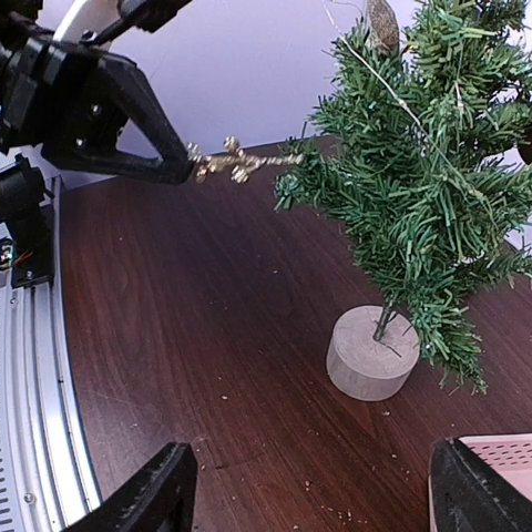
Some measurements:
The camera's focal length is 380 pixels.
Prompt: If the camera pans left, will the tree drift toward the middle of the frame?
Response: no

Prompt: Which direction in the camera image, left or right, would you advise sending the gripper so it ends up farther from the tree?
Response: left

